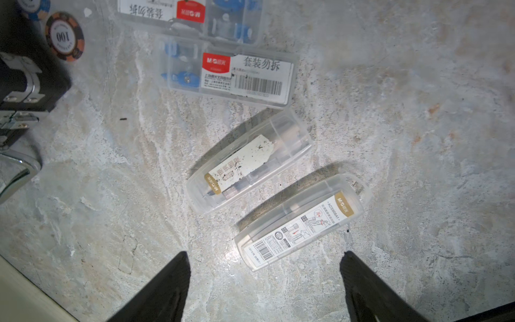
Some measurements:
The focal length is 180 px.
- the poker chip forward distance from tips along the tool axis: 0.145 meters
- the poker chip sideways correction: Left 0.195 meters
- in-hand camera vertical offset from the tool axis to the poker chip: Up 0.109 meters
